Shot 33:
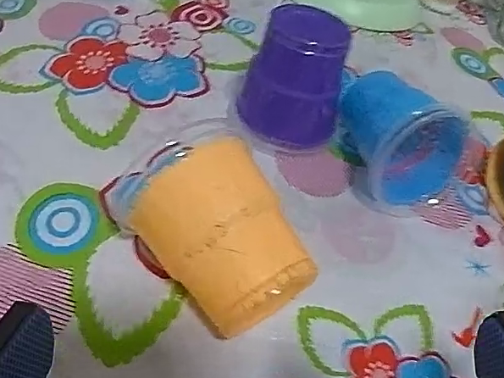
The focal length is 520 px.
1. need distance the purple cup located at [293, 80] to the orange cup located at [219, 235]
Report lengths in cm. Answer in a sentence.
I'd say 13 centimetres.
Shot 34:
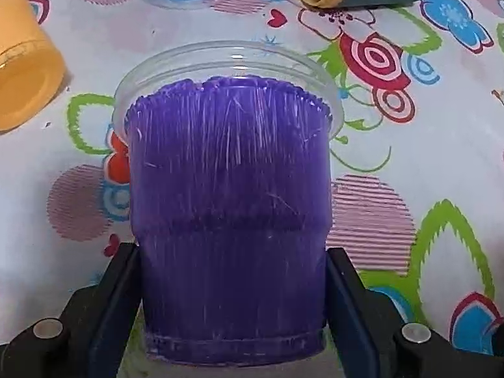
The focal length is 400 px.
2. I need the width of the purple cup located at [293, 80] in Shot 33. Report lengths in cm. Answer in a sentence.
I'd estimate 6 centimetres.
